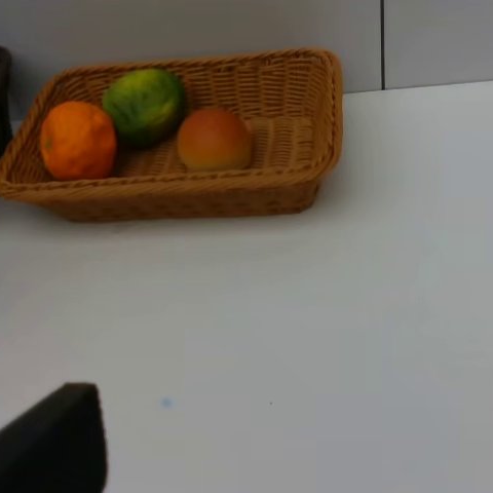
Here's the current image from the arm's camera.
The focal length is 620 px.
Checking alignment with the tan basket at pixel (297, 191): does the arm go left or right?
left
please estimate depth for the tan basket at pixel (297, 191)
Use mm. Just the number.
515
